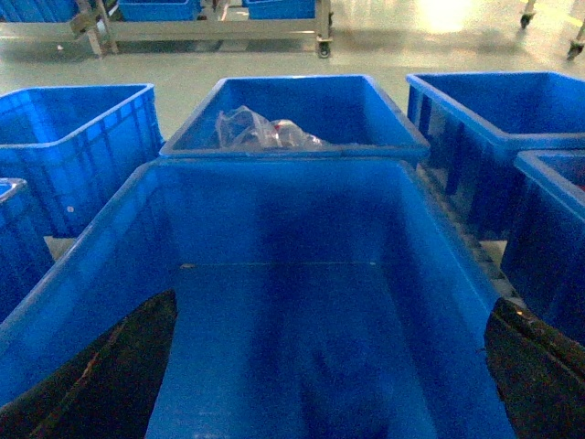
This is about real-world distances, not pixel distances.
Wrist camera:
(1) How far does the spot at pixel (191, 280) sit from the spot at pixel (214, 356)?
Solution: Roughly 5.1 inches
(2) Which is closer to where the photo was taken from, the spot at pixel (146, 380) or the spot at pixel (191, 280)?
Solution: The spot at pixel (146, 380)
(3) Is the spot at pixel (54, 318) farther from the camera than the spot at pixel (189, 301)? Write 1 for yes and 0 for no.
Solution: 0
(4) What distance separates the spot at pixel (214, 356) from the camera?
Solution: Roughly 15.8 inches
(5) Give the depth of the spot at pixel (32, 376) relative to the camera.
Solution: Roughly 9.3 inches
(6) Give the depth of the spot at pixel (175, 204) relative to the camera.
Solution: Roughly 18.7 inches
